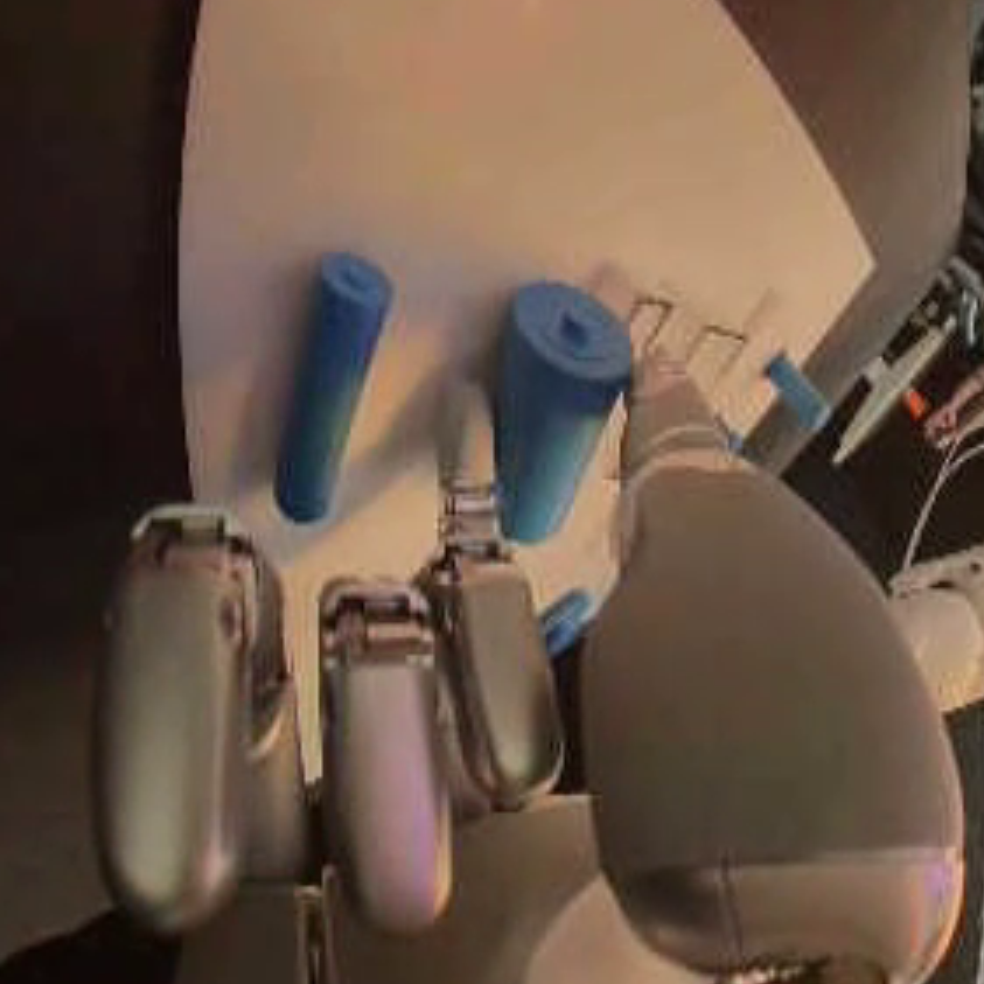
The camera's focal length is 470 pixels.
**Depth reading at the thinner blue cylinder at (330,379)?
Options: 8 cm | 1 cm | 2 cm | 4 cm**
8 cm

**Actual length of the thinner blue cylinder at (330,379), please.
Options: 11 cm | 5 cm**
5 cm

